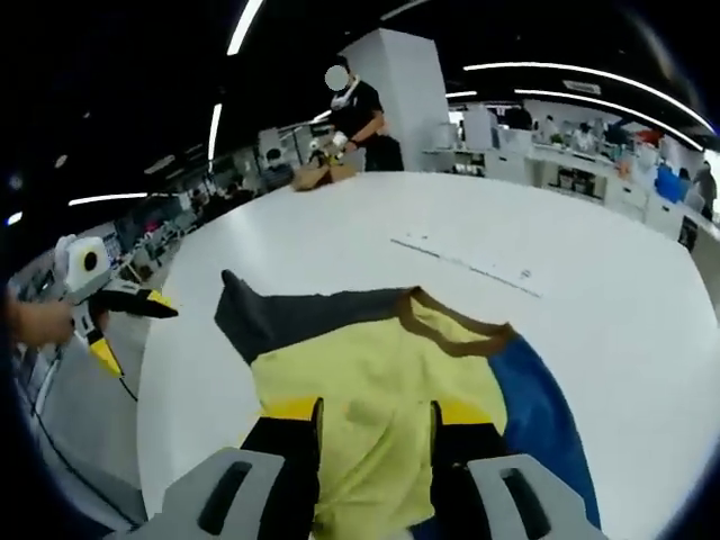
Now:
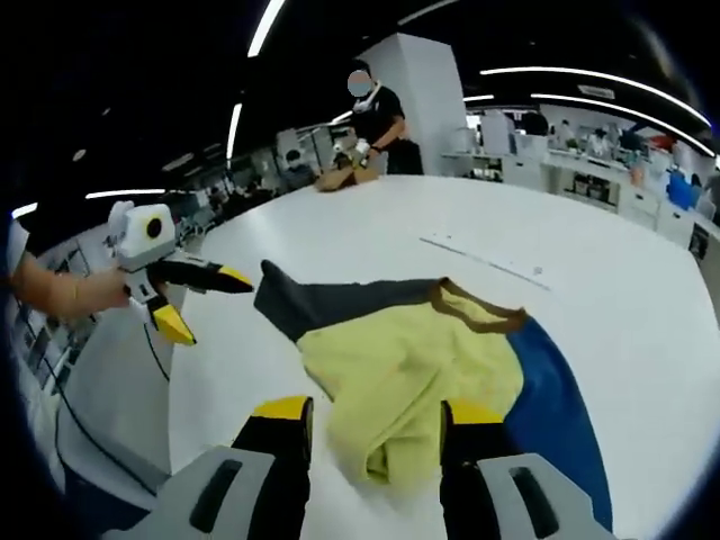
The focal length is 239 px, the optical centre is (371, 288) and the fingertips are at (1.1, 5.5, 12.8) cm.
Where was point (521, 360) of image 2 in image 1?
[504, 391]
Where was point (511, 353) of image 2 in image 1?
[493, 382]
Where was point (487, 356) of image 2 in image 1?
[464, 385]
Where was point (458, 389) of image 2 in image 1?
[423, 434]
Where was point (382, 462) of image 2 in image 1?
[330, 521]
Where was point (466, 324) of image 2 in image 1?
[439, 345]
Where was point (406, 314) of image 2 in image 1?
[370, 332]
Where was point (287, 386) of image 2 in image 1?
[242, 415]
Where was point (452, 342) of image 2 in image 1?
[422, 369]
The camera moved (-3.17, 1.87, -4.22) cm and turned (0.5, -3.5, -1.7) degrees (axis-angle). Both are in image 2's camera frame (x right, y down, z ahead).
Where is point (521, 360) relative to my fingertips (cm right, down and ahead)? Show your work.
Match in image 1: (504, 391)
Lens distortion: too large to triangulate
Depth ≈ 19.9 cm
Right of the camera ≈ 15.2 cm
Down from the camera ≈ 7.3 cm
Offset = (right, down, depth) − fingertips = (15.2, 7.3, 19.9) − (1.1, 5.5, 12.8) = (14.1, 1.8, 7.1) cm
Is that point where the fingertips would close? no
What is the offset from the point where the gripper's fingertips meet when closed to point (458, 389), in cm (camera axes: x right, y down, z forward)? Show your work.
Match in image 1: (423, 434)
Lens distortion: too large to triangulate
Depth ≈ 18.2 cm
Right of the camera ≈ 7.5 cm
Down from the camera ≈ 8.7 cm
Offset = (right, down, depth) − fingertips = (7.5, 8.7, 18.2) − (1.1, 5.5, 12.8) = (6.4, 3.2, 5.4) cm
Is that point where the fingertips would close? no
